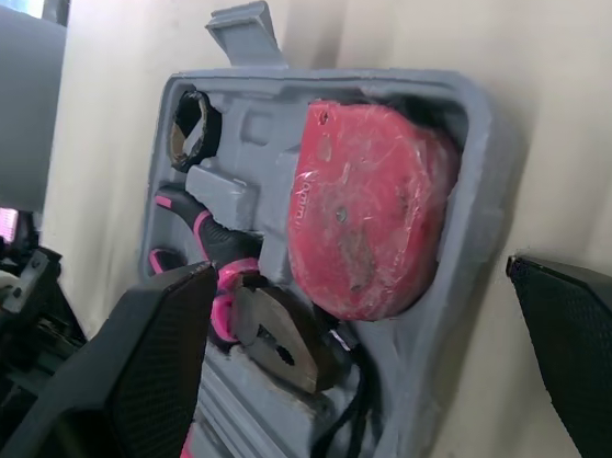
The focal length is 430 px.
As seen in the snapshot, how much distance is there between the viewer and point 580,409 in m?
0.072

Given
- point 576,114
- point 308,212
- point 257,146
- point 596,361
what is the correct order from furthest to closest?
point 257,146 > point 308,212 > point 576,114 > point 596,361

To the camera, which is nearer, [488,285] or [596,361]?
[596,361]

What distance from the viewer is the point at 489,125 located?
83mm

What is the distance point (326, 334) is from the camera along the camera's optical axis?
0.134 metres

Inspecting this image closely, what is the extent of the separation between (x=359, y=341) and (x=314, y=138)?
2.43 inches

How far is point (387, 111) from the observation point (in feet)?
0.340

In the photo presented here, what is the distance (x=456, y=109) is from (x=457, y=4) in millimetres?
39

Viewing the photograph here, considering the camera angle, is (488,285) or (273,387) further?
(273,387)

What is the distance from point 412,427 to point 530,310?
4.0 centimetres

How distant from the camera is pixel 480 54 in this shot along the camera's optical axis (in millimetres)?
107

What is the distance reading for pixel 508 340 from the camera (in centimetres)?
9.9

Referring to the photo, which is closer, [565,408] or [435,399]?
[565,408]

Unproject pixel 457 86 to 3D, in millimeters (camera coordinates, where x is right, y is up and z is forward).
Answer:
(32, 30, 89)

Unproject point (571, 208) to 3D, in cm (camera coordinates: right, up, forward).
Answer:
(5.8, 0.4, 9.2)

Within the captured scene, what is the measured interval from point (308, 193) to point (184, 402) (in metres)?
0.068

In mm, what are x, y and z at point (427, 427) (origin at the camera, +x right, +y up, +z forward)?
(31, -51, 108)

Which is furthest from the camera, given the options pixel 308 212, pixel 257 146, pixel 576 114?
pixel 257 146

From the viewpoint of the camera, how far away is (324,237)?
122mm

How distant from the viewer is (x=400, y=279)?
0.319 feet

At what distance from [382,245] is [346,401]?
0.056 meters

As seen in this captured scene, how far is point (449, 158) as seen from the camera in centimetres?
9.5

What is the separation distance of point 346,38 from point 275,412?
5.18 inches
